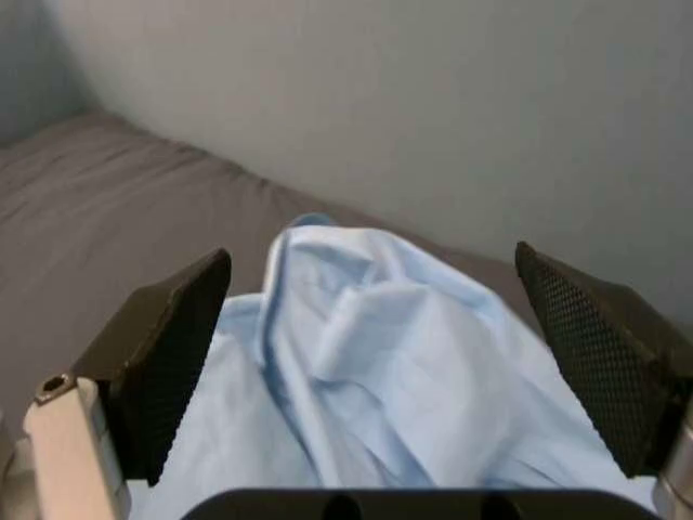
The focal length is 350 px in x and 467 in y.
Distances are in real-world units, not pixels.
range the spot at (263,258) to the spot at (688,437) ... 574 mm.
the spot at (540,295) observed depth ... 108 mm.
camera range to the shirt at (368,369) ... 338 mm.
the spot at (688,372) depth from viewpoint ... 68 mm.
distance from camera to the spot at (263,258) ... 603 mm.
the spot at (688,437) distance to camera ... 67 mm.
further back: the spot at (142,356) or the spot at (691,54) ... The spot at (691,54).
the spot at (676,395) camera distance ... 67 mm.
